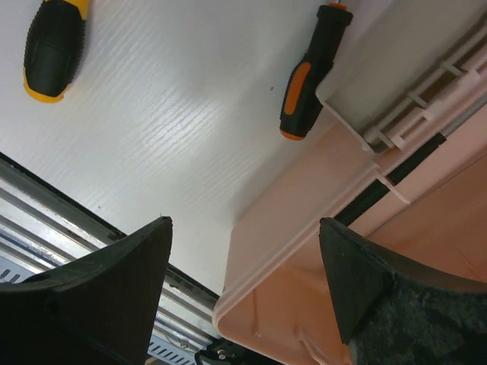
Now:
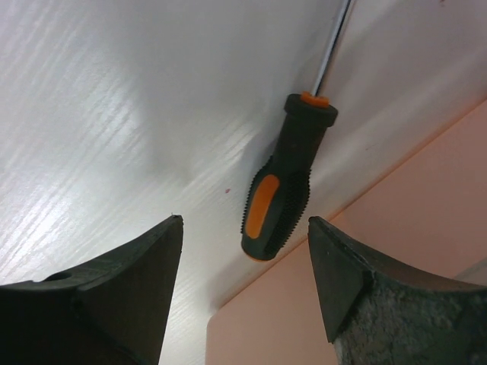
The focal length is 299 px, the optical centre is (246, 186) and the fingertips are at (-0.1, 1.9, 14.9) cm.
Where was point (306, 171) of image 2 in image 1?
[330, 59]
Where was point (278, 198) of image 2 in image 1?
[310, 77]
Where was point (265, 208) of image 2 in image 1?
[300, 86]
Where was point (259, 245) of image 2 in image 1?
[294, 119]
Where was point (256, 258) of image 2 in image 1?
[290, 134]
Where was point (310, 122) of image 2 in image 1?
[334, 20]
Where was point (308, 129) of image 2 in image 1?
[333, 25]
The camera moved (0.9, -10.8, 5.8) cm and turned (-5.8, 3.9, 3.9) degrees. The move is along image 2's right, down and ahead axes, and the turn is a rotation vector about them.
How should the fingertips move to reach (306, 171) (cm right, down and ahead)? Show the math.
In image 1: (330, 59)
Lens distortion: small
Without the rotation = (330, 59) rotated by (5.8, -3.9, -3.9) degrees = (302, 19)
Disparity in y = 19 - 171 = -152 px
Pixels from centre = 19 - 186 = -167 px
Depth = (focal length * move down - pixels from centre * move ahead) / disparity = (299 * (-10.8) - (-167) * 5.8) / (-152) = (-3229.2 - (-968.6)) / (-152) = -2260.6 / (-152) = 14.9 cm
Right of the camera = (x - centre x) * depth / focal length = (306 - 246) * 14.9 / 299 = 3.0 cm
Down from the camera = (y - centre y) * depth / focal length = (171 - 186) * 14.9 / 299 = -0.7 cm
From the fingertips = (right, down, depth) - fingertips = (3.0, -0.7, 14.9) - (-0.1, 1.9, 14.9) = (3.1, -2.6, 0.0) cm
Is that point where the fingertips would close? no
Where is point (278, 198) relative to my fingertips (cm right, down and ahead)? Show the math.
In image 1: (310, 77)
Lens distortion: small
Without the rotation = (310, 77) rotated by (5.8, -3.9, -3.9) degrees = (283, 39)
Disparity in y = 39 - 198 = -159 px
Pixels from centre = 39 - 186 = -147 px
Depth = (focal length * move down - pixels from centre * move ahead) / disparity = (299 * (-10.8) - (-147) * 5.8) / (-159) = (-3229.2 - (-852.6)) / (-159) = -2376.6 / (-159) = 14.9 cm
Right of the camera = (x - centre x) * depth / focal length = (278 - 246) * 14.9 / 299 = 1.6 cm
Down from the camera = (y - centre y) * depth / focal length = (198 - 186) * 14.9 / 299 = 0.6 cm
From the fingertips = (right, down, depth) - fingertips = (1.6, 0.6, 14.9) - (-0.1, 1.9, 14.9) = (1.7, -1.3, 0.0) cm
Is that point where the fingertips would close? maybe
